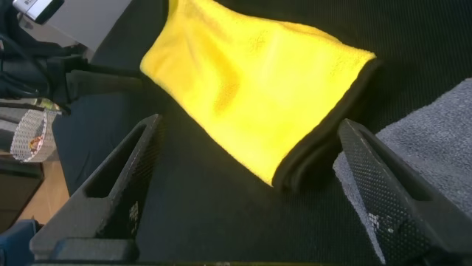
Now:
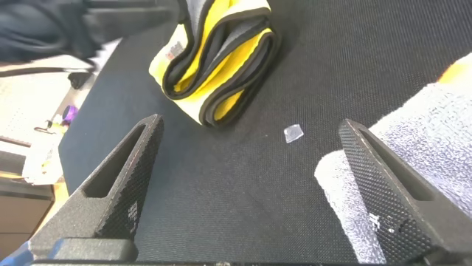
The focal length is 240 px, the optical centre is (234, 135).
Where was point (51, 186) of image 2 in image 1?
[41, 164]
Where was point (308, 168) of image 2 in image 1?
[324, 160]
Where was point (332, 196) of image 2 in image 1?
[349, 189]
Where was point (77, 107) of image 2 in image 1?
hidden
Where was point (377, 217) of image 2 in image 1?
on the gripper
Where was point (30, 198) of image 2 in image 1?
[18, 175]
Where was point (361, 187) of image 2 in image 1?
on the gripper
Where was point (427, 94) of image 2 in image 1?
[468, 89]
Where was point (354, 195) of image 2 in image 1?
hidden
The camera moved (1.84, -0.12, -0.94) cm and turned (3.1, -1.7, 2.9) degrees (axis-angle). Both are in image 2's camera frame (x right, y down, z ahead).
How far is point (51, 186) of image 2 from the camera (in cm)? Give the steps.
In image 1: (41, 164)
Lens distortion: small
Corrected for the turn = (41, 164) rotated by (-3.1, 1.7, -2.9) degrees = (53, 186)
Disparity in x = 53 - 51 = 2 px, too small to triangulate
Estimated depth ≈ 204.7 cm
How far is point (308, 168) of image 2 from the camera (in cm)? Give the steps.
In image 1: (324, 160)
Lens distortion: small
Corrected for the turn = (324, 160) rotated by (-3.1, 1.7, -2.9) degrees = (334, 169)
Disparity in x = 334 - 308 = 26 px
Pixels from centre = 334 - 234 = 100 px
Depth = (focal length · move right - pixels from centre · move ahead) / disparity = (240 · 1.84 - 100 · (-0.94)) / 26 = (441.6 - (-94)) / 26 = 535.6 / 26 = 20.6 cm
